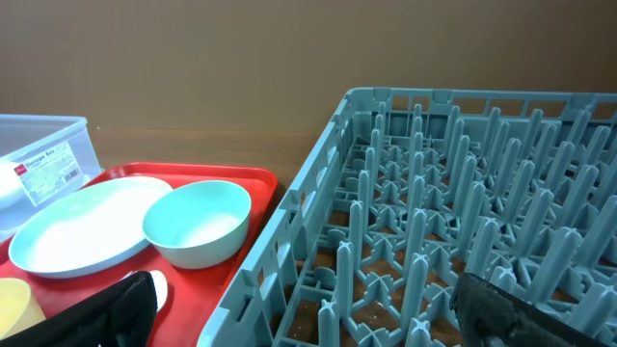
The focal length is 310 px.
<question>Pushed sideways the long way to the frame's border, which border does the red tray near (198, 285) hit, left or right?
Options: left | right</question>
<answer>right</answer>
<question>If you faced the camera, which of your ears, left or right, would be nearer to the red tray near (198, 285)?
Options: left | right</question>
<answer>right</answer>
